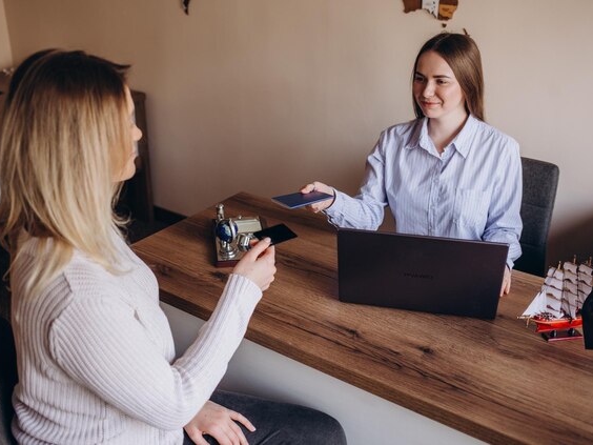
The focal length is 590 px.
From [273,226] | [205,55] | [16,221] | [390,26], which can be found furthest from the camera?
[205,55]

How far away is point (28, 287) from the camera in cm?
97

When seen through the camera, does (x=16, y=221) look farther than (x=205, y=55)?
No

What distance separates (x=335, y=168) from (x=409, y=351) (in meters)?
1.56

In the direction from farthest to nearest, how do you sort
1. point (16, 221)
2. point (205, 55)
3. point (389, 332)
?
point (205, 55), point (389, 332), point (16, 221)

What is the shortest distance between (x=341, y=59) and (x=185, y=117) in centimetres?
102

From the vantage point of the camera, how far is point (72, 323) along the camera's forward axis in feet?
3.07

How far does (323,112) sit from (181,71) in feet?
2.78

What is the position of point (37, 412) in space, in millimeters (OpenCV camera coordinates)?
(-463, 340, 1059)

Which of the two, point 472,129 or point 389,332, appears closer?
point 389,332

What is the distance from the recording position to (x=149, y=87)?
319 cm

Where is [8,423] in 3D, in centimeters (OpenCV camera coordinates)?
(-53, 37, 109)

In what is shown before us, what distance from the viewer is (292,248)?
5.39 ft

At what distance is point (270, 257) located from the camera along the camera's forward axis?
126cm

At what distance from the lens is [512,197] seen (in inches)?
69.1

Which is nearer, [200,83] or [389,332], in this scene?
[389,332]

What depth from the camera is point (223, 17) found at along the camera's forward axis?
108 inches

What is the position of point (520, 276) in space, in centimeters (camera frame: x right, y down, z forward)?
(58, 14, 152)

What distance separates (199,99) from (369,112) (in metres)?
0.98

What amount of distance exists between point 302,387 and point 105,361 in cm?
56

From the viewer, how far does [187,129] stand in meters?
3.16

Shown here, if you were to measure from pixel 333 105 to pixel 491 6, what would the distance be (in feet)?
2.53

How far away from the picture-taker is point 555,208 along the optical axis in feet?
7.29
